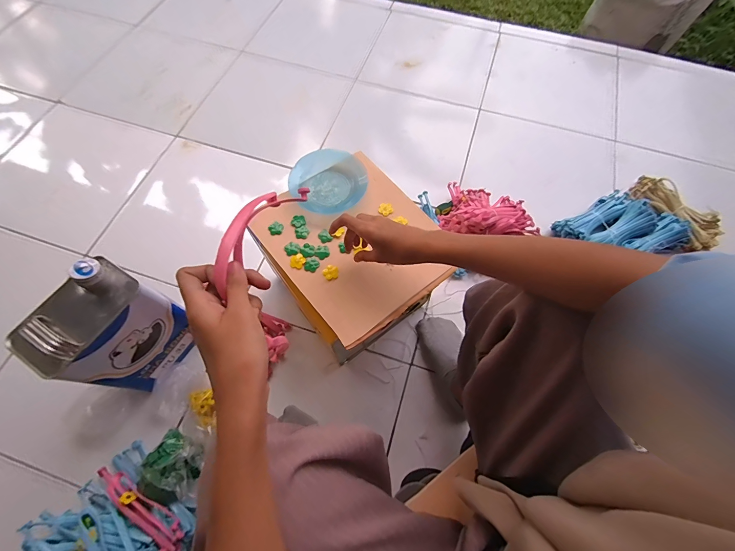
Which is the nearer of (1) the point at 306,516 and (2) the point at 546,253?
(1) the point at 306,516

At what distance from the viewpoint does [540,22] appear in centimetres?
155.7

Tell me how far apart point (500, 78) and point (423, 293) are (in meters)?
0.870

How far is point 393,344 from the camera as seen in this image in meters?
0.702

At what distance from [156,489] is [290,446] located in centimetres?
40.6

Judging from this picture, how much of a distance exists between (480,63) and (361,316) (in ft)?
3.393

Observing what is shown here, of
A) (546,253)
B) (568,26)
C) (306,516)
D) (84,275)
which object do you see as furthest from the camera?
(568,26)

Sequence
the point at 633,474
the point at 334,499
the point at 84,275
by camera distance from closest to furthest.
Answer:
1. the point at 633,474
2. the point at 334,499
3. the point at 84,275

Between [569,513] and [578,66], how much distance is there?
1252mm

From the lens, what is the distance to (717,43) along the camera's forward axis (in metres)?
1.366

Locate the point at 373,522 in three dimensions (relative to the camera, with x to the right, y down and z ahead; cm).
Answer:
(0.6, 22.5, 29.9)

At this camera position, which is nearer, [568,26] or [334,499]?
[334,499]

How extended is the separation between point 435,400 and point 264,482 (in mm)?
490

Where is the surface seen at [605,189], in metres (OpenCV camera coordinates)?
(0.686, -0.247, 0.947)

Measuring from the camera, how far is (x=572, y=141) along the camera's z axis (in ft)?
3.027

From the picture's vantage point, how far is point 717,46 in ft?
4.492

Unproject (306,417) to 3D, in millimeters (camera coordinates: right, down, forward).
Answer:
(-118, 275, 637)

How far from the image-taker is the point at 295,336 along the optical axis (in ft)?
2.269

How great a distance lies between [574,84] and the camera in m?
1.010

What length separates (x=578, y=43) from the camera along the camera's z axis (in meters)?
1.080

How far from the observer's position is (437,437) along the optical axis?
631 mm

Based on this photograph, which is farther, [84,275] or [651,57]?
[651,57]

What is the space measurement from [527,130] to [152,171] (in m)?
1.039
